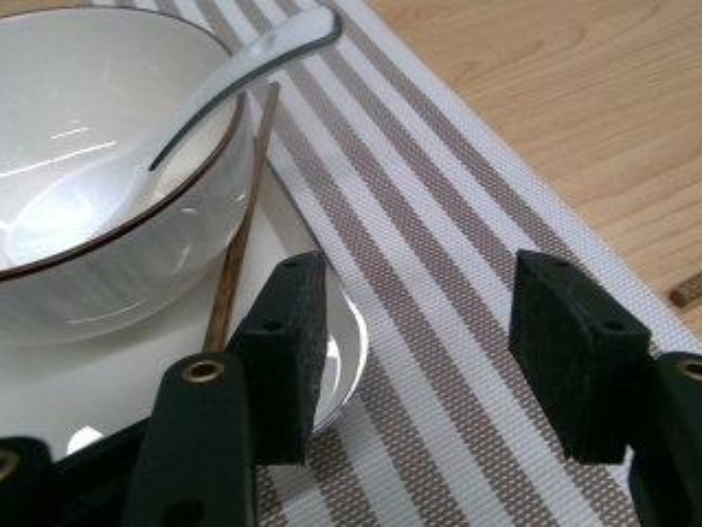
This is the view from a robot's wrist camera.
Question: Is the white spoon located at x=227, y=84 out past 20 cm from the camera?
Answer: No

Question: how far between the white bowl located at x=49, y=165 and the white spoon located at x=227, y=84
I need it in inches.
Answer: 3.3 in

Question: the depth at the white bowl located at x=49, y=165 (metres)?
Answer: 0.171 m

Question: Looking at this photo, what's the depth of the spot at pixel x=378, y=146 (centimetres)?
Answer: 22.4 cm

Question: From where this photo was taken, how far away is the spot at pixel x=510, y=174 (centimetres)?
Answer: 21.1 cm

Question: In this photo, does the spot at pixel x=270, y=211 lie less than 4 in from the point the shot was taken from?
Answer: No

